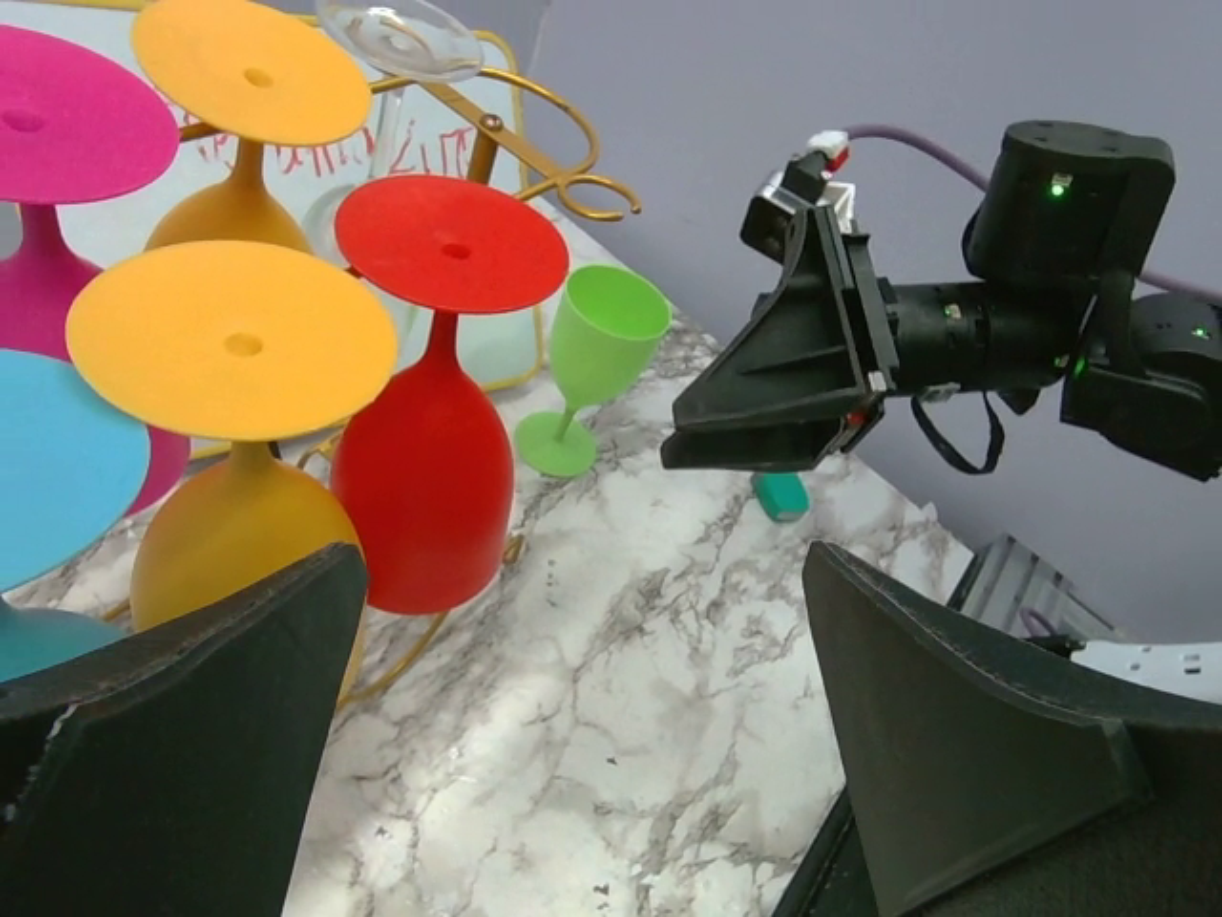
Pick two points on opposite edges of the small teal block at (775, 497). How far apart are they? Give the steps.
Actual span ~ 4.9 cm
Endpoints: (757, 497), (808, 497)
Apparent span = 808 - 757 = 51 px
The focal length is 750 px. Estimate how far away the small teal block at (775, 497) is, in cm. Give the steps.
Depth = focal length * actual span / apparent span = 750 * 4.9 / 51 = 72.1 cm
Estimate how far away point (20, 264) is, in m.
0.240
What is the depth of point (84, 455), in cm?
15.4
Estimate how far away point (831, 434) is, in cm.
35.7
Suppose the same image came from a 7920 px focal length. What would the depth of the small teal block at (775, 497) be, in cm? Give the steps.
Depth = focal length * actual span / apparent span = 7920 * 4.9 / 51 = 760.9 cm
